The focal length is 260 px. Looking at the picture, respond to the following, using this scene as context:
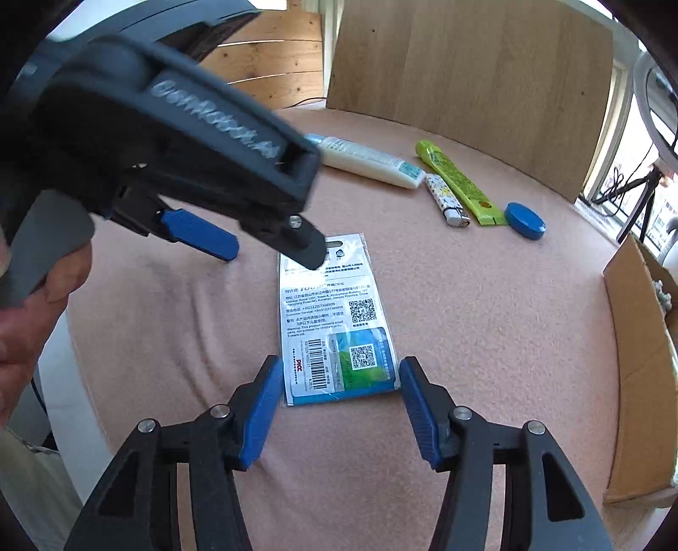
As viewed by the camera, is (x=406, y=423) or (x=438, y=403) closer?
(x=438, y=403)

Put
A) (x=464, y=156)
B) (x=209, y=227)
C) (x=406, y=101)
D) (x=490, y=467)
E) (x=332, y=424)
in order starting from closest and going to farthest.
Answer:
(x=490, y=467) → (x=332, y=424) → (x=209, y=227) → (x=464, y=156) → (x=406, y=101)

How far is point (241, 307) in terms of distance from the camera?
150 mm

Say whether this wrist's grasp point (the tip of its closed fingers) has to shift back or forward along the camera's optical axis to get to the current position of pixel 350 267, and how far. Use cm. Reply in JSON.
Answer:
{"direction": "forward", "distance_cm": 3.7}

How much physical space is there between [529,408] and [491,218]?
180mm

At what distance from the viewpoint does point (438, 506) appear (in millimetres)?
85

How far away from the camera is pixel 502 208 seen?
0.798 ft

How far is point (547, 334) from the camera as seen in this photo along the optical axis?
0.143 meters

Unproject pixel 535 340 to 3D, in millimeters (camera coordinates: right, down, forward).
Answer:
(133, 32, 140)

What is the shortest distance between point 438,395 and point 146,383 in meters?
0.152

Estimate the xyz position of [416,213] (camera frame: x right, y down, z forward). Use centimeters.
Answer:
(6.8, -7.1, 21.8)

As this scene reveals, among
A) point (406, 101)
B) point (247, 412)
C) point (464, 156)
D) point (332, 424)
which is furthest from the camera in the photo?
point (406, 101)

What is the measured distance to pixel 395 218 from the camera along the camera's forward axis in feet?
0.696

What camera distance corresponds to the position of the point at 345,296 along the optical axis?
15.2cm

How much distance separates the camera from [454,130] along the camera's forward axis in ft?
1.246

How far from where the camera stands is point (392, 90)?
39.9 centimetres

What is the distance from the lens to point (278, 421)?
111 millimetres

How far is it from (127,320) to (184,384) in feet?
0.246

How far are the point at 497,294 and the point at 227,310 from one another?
182 mm

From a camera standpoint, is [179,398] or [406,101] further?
[406,101]

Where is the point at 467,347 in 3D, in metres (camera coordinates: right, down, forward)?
(0.074, 0.031, 0.138)

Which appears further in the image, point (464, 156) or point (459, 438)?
point (464, 156)

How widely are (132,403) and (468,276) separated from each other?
0.236m

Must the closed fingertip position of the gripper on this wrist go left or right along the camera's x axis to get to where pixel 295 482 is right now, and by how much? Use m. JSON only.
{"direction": "left", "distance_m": 0.021}

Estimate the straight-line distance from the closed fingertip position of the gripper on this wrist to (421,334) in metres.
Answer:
0.049

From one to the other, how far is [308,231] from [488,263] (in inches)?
6.03

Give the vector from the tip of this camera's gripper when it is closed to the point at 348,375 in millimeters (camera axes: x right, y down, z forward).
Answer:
(3, 3, -6)
